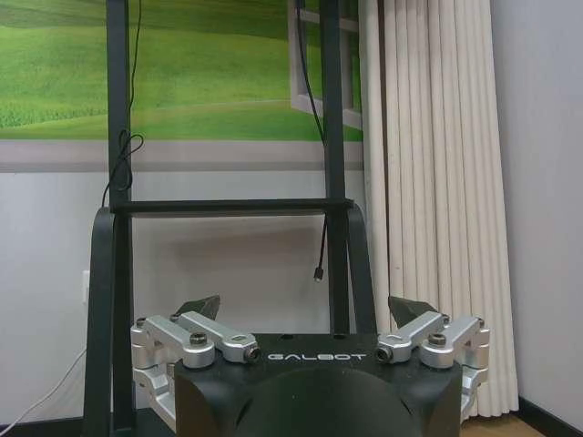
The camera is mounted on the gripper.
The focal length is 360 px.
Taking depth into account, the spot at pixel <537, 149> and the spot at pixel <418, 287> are 454 millimetres apart.
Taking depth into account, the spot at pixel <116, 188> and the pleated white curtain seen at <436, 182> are 777 millimetres apart.
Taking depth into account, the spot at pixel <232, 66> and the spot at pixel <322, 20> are 266 millimetres apart.
